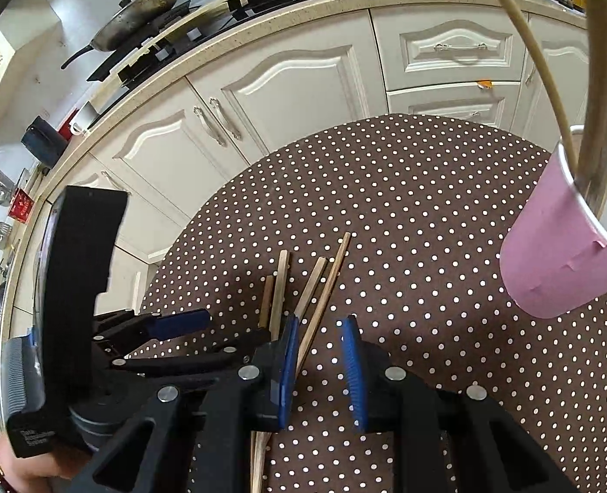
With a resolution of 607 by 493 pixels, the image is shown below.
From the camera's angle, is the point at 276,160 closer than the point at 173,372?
No

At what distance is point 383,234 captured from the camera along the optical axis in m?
0.20

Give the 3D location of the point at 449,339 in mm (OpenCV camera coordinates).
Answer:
(96, 61, 149)

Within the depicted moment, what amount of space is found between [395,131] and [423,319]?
0.603ft

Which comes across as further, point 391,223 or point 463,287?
point 391,223

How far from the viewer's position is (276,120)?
59.4cm

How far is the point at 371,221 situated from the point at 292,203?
0.07 metres

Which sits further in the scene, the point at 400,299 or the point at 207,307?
the point at 207,307

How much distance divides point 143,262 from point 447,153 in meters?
1.35

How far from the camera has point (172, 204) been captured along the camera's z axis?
2.737 feet

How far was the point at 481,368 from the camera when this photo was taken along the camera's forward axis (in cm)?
13.2

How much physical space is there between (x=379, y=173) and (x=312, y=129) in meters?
0.47

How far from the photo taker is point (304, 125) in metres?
0.62

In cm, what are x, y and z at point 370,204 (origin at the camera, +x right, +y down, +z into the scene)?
(5.4, -3.5, 21.4)

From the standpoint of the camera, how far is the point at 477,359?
136 mm

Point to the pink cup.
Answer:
(554, 251)

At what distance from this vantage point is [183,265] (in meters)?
0.26

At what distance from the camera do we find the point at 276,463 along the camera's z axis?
14.7 cm
